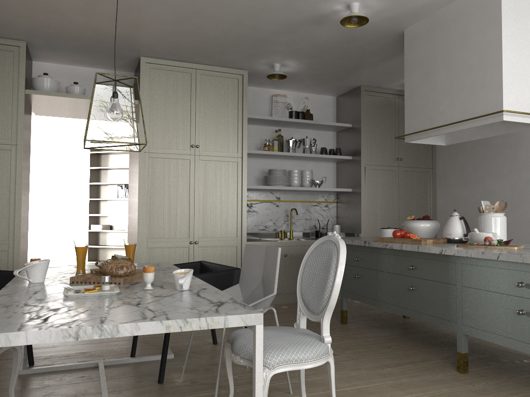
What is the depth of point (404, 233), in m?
3.19
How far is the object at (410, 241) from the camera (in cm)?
322.5
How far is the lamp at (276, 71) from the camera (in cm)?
444.8
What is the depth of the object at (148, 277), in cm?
197.1
